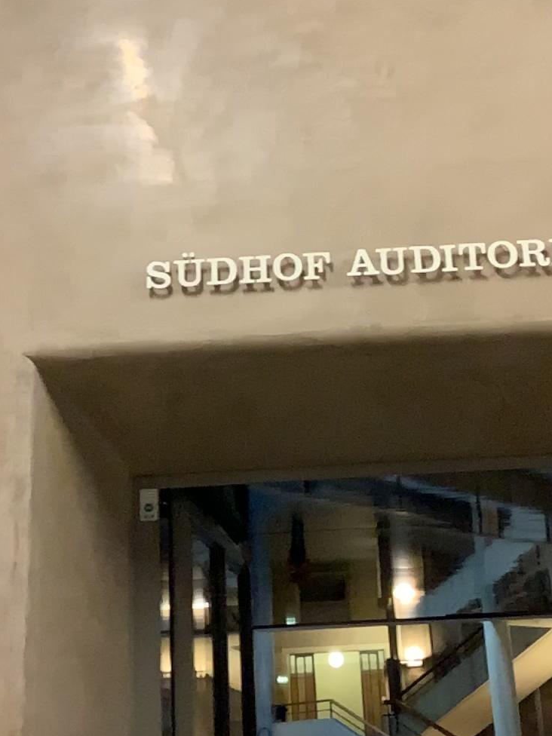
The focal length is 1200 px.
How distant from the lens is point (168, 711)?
3.55 m

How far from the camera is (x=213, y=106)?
316 centimetres

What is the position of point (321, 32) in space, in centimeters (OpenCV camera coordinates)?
(12, -90, 321)

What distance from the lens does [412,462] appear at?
340cm

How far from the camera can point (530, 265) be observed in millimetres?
2973

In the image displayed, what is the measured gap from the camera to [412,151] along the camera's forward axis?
309 centimetres

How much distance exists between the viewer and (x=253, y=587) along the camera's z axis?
16.0 ft

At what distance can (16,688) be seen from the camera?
2.76 meters

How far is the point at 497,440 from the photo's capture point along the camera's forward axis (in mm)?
3327

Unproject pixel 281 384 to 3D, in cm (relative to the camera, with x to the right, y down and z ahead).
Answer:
(2, 4, 309)

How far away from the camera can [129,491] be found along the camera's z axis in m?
3.37

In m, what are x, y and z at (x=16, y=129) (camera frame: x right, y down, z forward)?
(-0.68, -0.63, 3.15)

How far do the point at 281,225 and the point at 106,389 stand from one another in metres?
0.61

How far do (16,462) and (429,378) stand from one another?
105 centimetres
